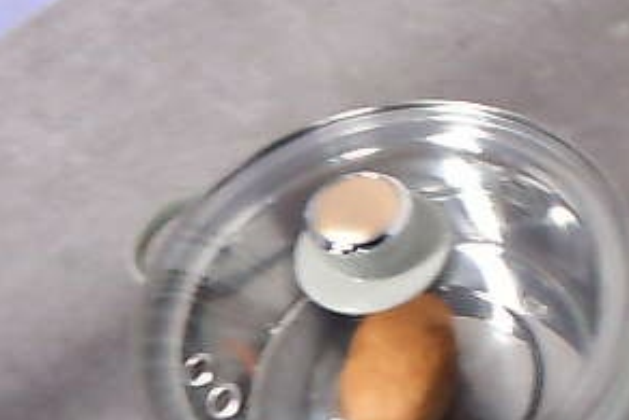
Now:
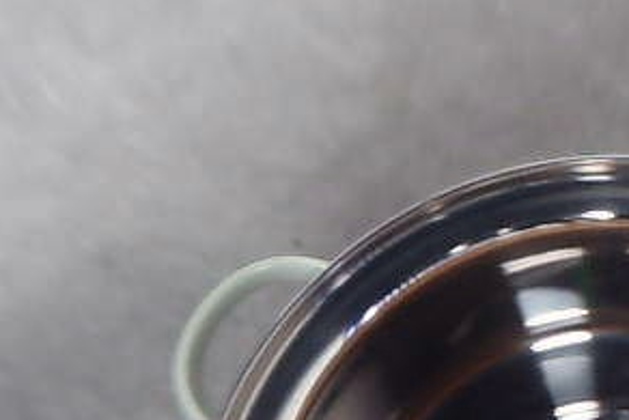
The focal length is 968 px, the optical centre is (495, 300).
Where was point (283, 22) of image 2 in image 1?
[194, 95]
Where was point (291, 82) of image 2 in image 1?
[202, 133]
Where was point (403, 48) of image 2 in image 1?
[282, 104]
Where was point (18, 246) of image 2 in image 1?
[0, 257]
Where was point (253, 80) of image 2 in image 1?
[173, 134]
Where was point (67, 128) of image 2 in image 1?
[35, 177]
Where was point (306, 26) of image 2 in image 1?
[212, 96]
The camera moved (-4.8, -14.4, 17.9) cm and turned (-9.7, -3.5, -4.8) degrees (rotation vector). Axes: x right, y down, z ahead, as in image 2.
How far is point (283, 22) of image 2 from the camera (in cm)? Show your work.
Same point in image 1: (194, 95)
Lens distortion: small
Without the rotation = (194, 95) rotated by (9.7, 3.5, 4.8) degrees = (269, -103)
Parallax in y = -103 - 22 = -125 px
Pixels from centre = -103 - 300 = -403 px
Depth = (focal length * move down - pixels from centre * move ahead) / parallax = (968 * (-14.4) - (-403) * 17.9) / (-125) = (-13939.2 - (-7213.7)) / (-125) = -6725.5 / (-125) = 53.8 cm
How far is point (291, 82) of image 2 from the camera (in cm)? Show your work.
Same point in image 1: (202, 133)
Lens distortion: small
Without the rotation = (202, 133) rotated by (9.7, 3.5, 4.8) degrees = (276, -61)
Parallax in y = -61 - 82 = -143 px
Pixels from centre = -61 - 300 = -361 px
Depth = (focal length * move down - pixels from centre * move ahead) / parallax = (968 * (-14.4) - (-361) * 17.9) / (-143) = (-13939.2 - (-6461.9)) / (-143) = -7477.3 / (-143) = 52.3 cm
